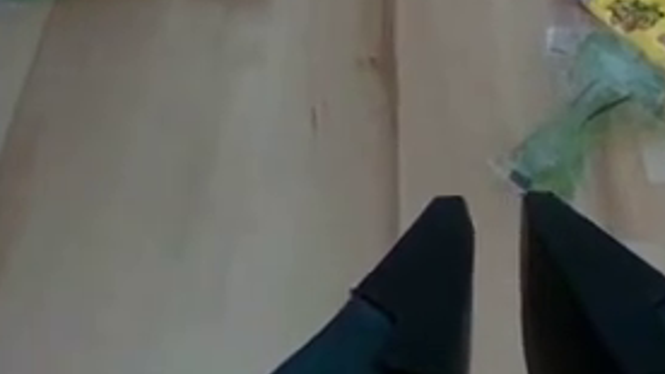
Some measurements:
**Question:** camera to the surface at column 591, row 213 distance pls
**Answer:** 10.8 in

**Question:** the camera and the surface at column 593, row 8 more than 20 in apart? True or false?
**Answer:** false

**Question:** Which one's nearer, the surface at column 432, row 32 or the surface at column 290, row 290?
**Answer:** the surface at column 290, row 290

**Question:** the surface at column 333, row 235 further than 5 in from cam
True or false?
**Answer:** true

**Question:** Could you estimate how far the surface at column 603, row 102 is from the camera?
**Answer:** 10.8 in

